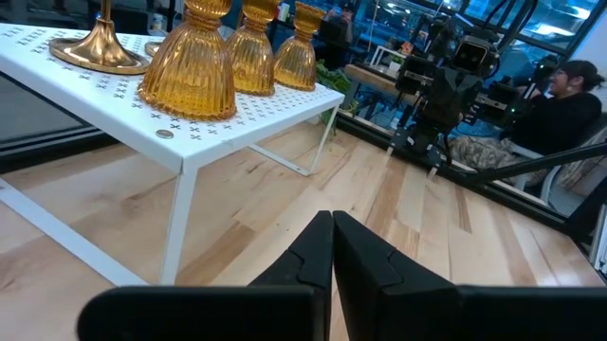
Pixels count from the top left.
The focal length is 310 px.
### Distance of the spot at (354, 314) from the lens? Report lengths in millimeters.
77 millimeters

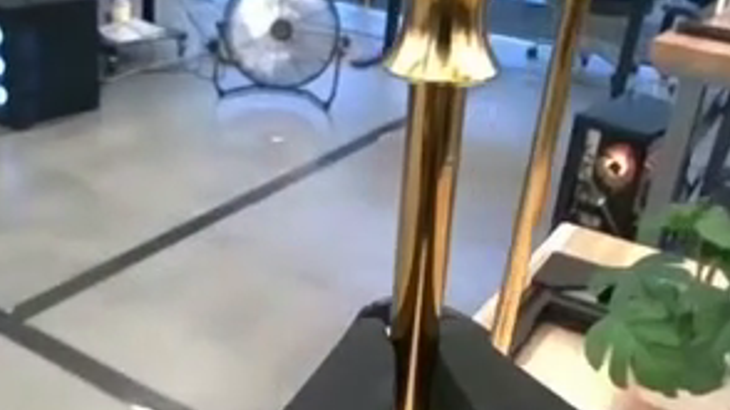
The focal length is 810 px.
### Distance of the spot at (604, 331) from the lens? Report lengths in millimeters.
448 millimeters

